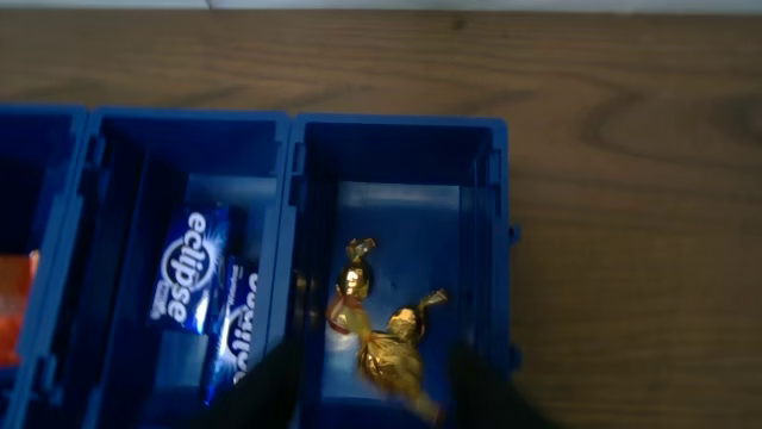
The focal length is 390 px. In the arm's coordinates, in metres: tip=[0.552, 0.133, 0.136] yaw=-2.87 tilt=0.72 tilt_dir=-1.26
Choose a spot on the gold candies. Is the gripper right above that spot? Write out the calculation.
Gold candies: pixel (393, 340)
Where the gripper would land: (389, 321)
Offset right in the image ≈ 0.002 m
Offset up in the image ≈ -0.011 m
Image right, in the arm's axes = (cos(yaw), sin(yaw)) = (cos(-2.87), sin(-2.87)) = (-0.963, -0.268)
Image up, in the arm's axes = (-sin(yaw), cos(yaw)) = (0.268, -0.963)
Move = offset right · image right + offset up · image up = 0.002 · (-0.963, -0.268) + (-0.011) · (0.268, -0.963) = (-0.005, 0.010) m
Target = tip + move = (0.552, 0.133) + (-0.005, 0.010) = (0.547, 0.143) m
Length of the move = √((-0.005)² + 0.010²) = 0.011 m
Lined up (within 0.02 m)? 0.011 < 0.02, so yes
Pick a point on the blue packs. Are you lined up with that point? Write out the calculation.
Blue packs: pixel (191, 280)
Where the gripper would land: (389, 321)
Offset right in the image ≈ -0.114 m
Offset up in the image ≈ 0.020 m
Image right, in the arm's axes = (cos(yaw), sin(yaw)) = (cos(-2.87), sin(-2.87)) = (-0.963, -0.268)
Image up, in the arm's axes = (-sin(yaw), cos(yaw)) = (0.268, -0.963)
Move = offset right · image right + offset up · image up = -0.114 · (-0.963, -0.268) + 0.020 · (0.268, -0.963) = (0.115, 0.011) m
Target = tip + move = (0.552, 0.133) + (0.115, 0.011) = (0.667, 0.144) m
Length of the move = √(0.115² + 0.011²) = 0.116 m
Lined up (within 0.02 m)? 0.116 ≥ 0.02, so no
